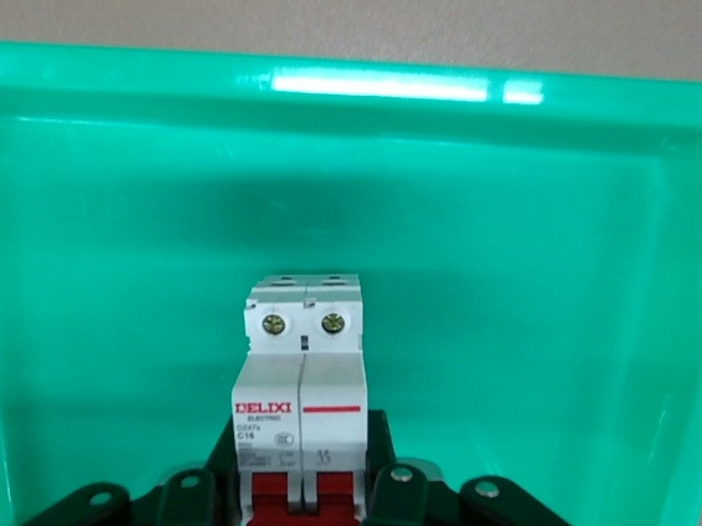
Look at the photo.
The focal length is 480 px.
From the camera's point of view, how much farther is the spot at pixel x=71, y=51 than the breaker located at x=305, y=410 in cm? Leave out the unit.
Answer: 3.2
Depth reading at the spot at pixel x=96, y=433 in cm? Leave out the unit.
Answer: 22.2
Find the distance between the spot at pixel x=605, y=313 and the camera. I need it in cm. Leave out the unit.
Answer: 20.8
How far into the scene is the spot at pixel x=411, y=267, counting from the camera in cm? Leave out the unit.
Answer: 20.4
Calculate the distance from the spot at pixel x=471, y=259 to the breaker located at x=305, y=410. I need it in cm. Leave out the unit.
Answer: 10.7
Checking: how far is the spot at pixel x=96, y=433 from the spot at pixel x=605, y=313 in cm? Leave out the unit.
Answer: 23.7
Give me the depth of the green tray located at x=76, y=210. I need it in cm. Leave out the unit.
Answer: 19.7
